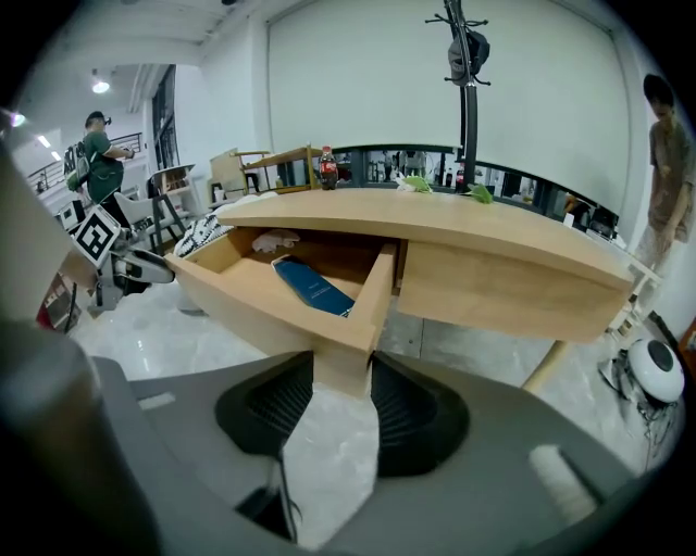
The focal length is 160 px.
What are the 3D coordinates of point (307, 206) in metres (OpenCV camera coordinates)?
(-0.060, -0.099, 0.251)

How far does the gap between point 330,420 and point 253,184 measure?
1.61m

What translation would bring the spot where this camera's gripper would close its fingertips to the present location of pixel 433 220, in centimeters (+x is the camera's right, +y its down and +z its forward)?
(9.8, -10.2, 4.8)

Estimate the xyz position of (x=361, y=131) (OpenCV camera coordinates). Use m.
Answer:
(0.132, -1.079, 1.082)

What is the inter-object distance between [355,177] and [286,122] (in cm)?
90.8

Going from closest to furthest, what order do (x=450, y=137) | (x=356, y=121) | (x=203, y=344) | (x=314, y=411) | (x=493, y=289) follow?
(x=493, y=289), (x=314, y=411), (x=203, y=344), (x=450, y=137), (x=356, y=121)

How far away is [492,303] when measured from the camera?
5.79 inches

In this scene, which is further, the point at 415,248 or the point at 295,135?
the point at 295,135

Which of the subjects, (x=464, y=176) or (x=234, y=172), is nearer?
(x=464, y=176)

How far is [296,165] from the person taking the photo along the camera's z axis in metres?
1.80

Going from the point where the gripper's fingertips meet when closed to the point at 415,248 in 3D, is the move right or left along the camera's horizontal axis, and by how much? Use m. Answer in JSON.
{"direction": "right", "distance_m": 0.077}

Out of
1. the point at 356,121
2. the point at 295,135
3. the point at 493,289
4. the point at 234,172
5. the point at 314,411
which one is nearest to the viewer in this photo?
the point at 493,289

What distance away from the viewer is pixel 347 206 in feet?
0.76

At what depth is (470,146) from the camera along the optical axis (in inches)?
20.74

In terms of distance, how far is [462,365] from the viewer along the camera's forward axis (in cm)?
39.9

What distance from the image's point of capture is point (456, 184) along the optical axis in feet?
2.99

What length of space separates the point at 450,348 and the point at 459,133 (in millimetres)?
1328

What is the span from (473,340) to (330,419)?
1.711 feet

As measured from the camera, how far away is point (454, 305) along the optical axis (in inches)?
6.67

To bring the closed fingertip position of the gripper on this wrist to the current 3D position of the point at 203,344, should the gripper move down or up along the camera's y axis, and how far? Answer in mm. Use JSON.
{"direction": "down", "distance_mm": 252}

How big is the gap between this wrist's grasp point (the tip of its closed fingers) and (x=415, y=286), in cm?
11.8

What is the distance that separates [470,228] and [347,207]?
15.3 centimetres

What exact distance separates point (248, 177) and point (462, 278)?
5.115 ft

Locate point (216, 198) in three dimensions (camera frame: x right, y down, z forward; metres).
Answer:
(-1.159, -0.640, 1.213)

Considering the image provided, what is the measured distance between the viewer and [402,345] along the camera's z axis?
1.619 feet

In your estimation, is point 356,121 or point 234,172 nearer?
point 356,121

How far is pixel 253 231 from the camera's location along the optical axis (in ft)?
1.14
